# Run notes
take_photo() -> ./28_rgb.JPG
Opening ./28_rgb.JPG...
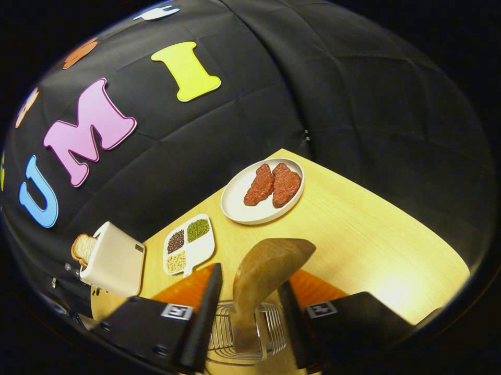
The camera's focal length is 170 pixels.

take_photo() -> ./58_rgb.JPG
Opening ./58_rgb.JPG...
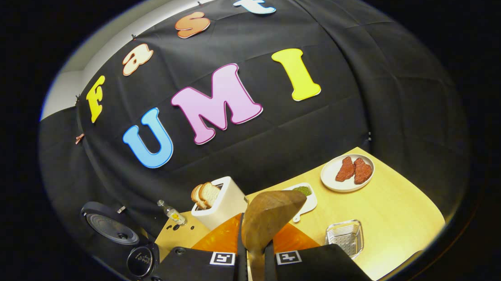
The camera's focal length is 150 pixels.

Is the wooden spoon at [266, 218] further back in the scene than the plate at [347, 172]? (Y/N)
N
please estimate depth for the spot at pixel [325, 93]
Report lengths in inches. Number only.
25.0
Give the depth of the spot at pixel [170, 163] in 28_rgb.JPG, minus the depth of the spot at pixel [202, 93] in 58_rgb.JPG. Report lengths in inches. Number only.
-4.2
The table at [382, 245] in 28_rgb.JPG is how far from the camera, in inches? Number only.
6.5
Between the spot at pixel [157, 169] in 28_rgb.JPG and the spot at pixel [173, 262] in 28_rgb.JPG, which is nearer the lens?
spot at pixel [173, 262] in 28_rgb.JPG
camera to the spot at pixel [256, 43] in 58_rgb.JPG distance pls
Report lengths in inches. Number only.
22.6
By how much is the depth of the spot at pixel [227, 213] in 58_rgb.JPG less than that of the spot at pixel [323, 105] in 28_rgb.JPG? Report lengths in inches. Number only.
5.6
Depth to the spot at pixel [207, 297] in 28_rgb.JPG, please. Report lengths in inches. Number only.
3.2
